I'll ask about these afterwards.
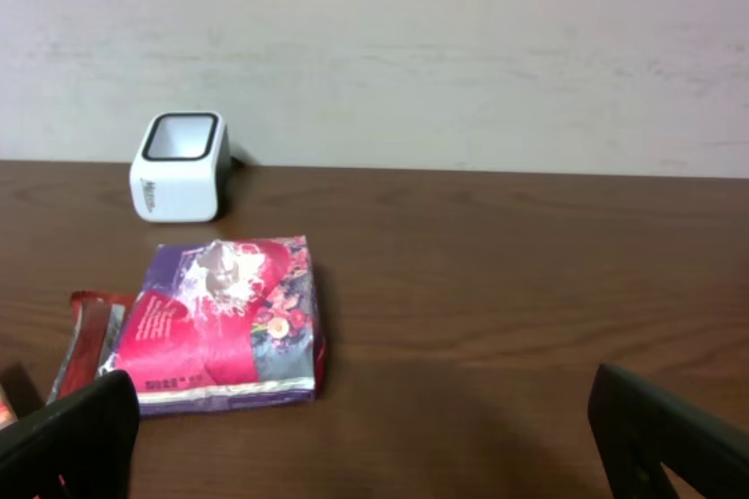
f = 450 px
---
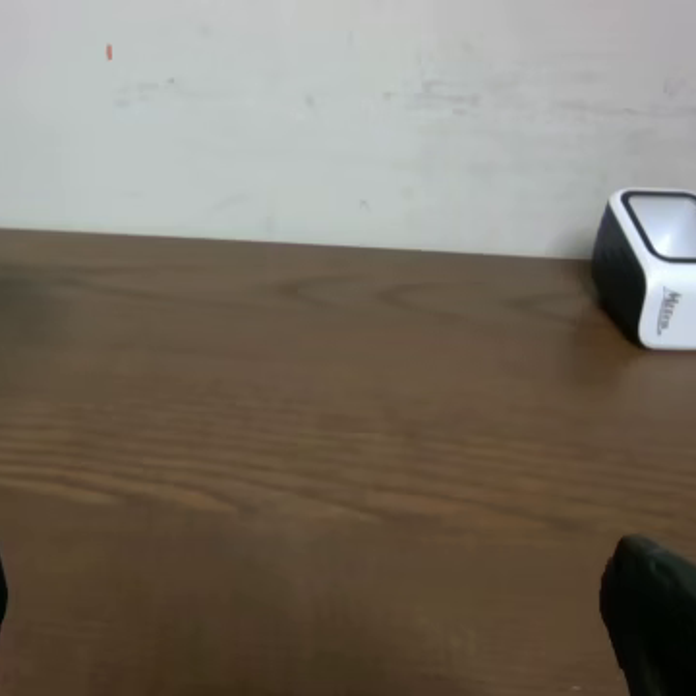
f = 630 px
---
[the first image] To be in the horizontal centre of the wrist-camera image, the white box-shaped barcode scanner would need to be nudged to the right.
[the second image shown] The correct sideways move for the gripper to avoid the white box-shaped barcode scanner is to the left.
